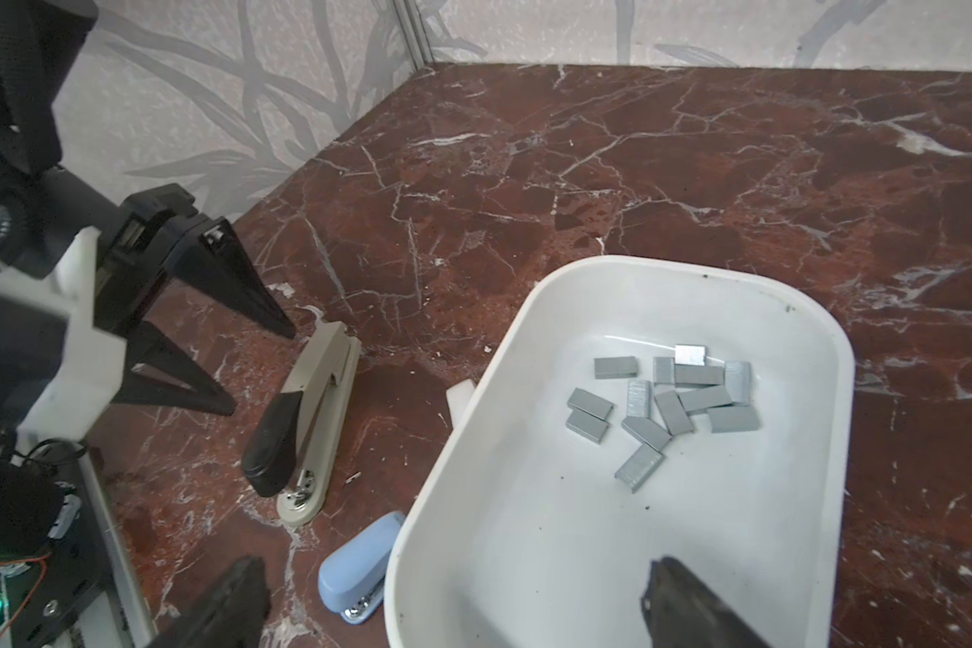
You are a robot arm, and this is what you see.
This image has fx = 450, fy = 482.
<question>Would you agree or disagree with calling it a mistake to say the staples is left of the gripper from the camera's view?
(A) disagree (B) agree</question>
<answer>B</answer>
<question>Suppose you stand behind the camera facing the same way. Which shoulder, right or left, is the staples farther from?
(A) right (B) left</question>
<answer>B</answer>
